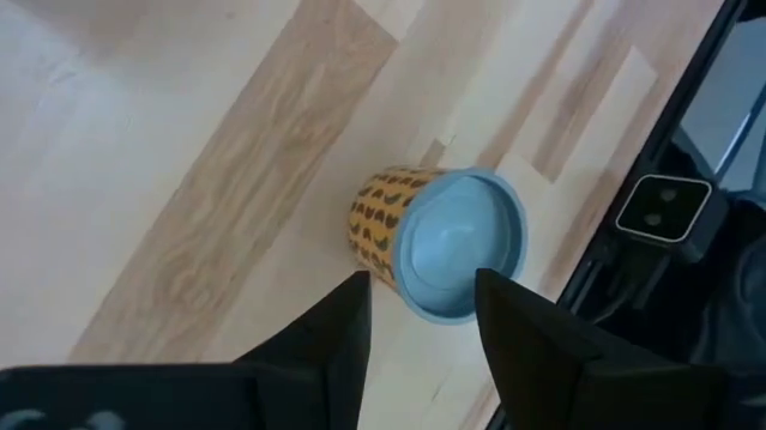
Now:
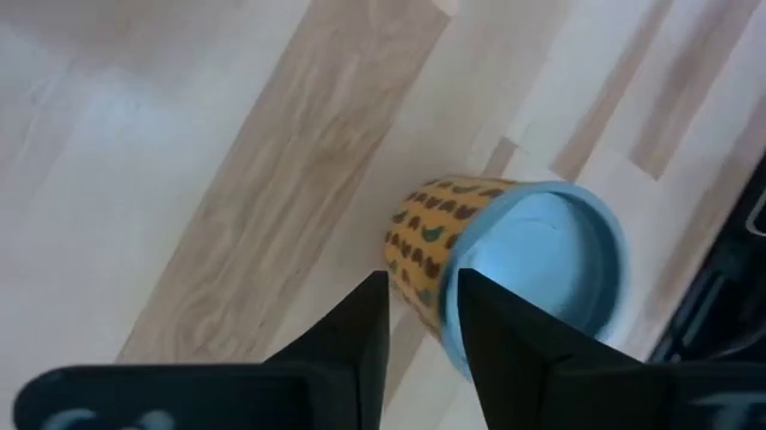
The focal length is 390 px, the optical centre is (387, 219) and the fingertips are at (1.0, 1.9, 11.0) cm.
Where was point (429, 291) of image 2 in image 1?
[387, 242]
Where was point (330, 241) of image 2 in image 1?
[296, 210]
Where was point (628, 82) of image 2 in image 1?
[534, 103]
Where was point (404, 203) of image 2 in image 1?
[367, 182]
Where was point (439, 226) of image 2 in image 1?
[396, 196]
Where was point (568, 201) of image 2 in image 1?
[487, 184]
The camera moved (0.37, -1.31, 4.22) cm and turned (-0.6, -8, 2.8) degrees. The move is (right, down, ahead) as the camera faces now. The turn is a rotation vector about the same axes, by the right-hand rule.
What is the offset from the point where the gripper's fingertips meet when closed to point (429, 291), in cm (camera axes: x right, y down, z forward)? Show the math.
Same point in image 1: (387, 242)
Lens distortion: small
Without the rotation = (387, 242) rotated by (0.6, 8, -2.8) degrees = (443, 237)
Shift in y = 237 - 291 = -54 px
Pixels from centre = 237 - 219 = 18 px
Depth = (focal length * move down - pixels from centre * move ahead) / shift = (390 * (-1.31) - 18 * 4.22) / (-54) = (-510.9 - 75.96) / (-54) = -586.86 / (-54) = 10.9 cm
Right of the camera = (x - centre x) * depth / focal length = (429 - 387) * 10.9 / 390 = 1.2 cm
Down from the camera = (y - centre y) * depth / focal length = (291 - 219) * 10.9 / 390 = 2.0 cm
Offset = (right, down, depth) - fingertips = (1.2, 2.0, 10.9) - (1.0, 1.9, 11.0) = (0.2, 0.1, -0.1) cm
If I closed now, would that point be between the fingertips? yes
